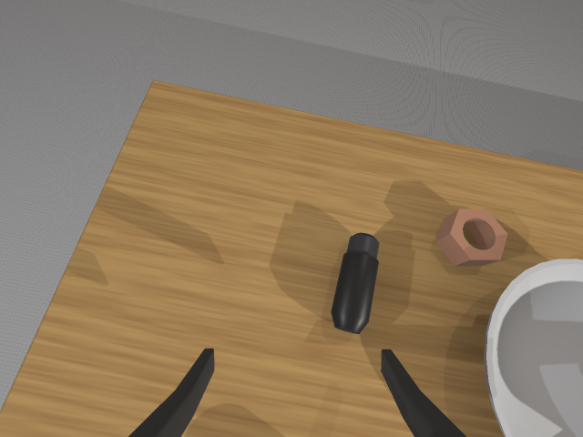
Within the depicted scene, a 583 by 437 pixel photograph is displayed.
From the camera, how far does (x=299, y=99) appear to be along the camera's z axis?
49.41 inches

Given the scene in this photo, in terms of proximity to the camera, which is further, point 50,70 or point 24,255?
point 50,70

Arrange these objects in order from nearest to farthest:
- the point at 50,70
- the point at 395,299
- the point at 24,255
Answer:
1. the point at 395,299
2. the point at 24,255
3. the point at 50,70

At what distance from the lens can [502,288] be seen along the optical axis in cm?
19.4

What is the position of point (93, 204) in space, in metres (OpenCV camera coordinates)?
(-0.645, -0.046, 1.016)

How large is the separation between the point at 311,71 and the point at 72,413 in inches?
54.33

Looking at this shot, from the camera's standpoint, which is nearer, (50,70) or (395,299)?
(395,299)

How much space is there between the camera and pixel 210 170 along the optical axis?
20.5 centimetres

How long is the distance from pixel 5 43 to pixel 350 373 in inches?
68.26

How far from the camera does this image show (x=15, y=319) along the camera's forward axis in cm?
87.4

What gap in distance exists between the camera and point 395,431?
0.527 ft

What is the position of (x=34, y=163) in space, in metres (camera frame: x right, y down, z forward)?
(-0.863, -0.185, 1.048)

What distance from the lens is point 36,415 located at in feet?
0.487

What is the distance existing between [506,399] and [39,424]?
0.232 m

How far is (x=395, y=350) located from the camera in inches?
6.88

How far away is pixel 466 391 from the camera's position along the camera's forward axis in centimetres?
17.1

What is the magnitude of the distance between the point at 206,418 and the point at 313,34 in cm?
155.7

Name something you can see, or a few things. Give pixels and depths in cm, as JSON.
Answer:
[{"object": "plug", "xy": [356, 284], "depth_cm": 16.6}, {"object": "nut", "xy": [482, 233], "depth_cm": 19.8}]
